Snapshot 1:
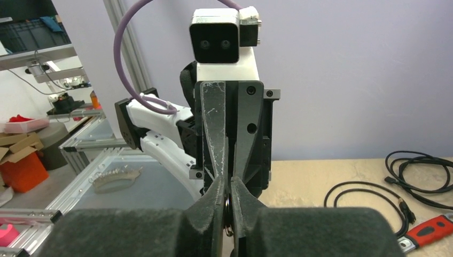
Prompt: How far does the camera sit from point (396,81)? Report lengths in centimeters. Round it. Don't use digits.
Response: Fifty-eight centimetres

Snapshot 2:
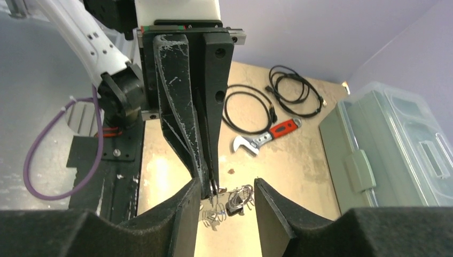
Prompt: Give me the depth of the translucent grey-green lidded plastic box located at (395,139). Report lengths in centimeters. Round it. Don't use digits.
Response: Forty-nine centimetres

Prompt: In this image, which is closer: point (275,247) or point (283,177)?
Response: Point (275,247)

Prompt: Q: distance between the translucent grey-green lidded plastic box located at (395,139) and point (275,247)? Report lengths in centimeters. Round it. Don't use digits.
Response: Fifty-four centimetres

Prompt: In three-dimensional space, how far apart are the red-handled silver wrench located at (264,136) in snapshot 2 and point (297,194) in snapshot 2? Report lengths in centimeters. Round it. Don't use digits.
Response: Seventeen centimetres

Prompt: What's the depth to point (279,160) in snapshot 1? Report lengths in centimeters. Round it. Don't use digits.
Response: Seventy-six centimetres

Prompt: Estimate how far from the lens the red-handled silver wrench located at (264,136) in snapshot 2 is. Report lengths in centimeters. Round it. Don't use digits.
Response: Sixty-two centimetres

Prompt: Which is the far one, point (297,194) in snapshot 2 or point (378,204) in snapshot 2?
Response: Point (297,194) in snapshot 2

